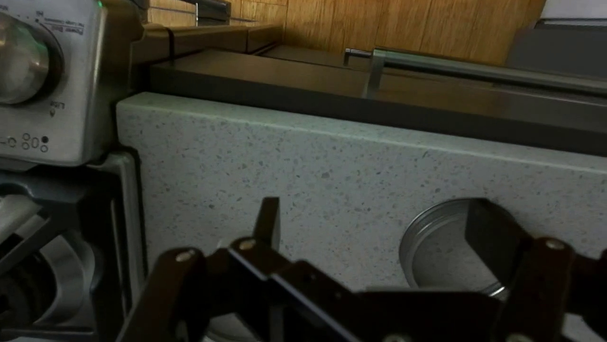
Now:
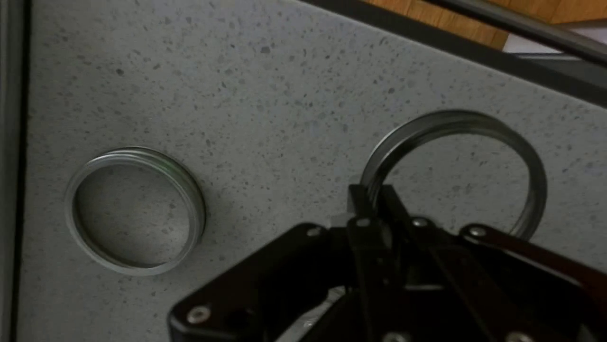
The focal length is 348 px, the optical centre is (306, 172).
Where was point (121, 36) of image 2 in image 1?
[209, 182]
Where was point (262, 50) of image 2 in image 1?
[322, 176]
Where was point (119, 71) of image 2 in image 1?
[211, 206]
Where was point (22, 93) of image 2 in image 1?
[141, 230]
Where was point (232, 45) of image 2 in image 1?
[298, 176]
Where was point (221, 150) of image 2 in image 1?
[298, 251]
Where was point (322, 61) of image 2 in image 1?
[374, 176]
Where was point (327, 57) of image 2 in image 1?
[378, 173]
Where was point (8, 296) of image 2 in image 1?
out of view
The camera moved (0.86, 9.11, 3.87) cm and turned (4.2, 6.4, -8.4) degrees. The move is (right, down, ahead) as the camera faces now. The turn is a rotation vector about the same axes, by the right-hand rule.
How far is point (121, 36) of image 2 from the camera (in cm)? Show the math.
In image 1: (209, 182)
Lens distortion: small
With the camera's turn undone = (209, 182) rotated by (-4.2, -6.4, 8.4) degrees = (163, 191)
Shift in y = 191 - 36 = 155 px
Pixels from centre = 191 - 172 = 19 px
Depth = (focal length * move down - pixels from centre * move ahead) / shift = (348 * 9.11 - 19 * 3.87) / 155 = (3170.28 - 73.53) / 155 = 3096.75 / 155 = 20.0 cm
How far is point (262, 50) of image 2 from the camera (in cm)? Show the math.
In image 1: (322, 176)
Lens distortion: small
With the camera's turn undone = (322, 176) rotated by (-4.2, -6.4, 8.4) degrees = (281, 201)
Shift in y = 201 - 50 = 151 px
Pixels from centre = 201 - 172 = 29 px
Depth = (focal length * move down - pixels from centre * move ahead) / shift = (348 * 9.11 - 29 * 3.87) / 151 = (3170.28 - 112.23) / 151 = 3058.05 / 151 = 20.3 cm
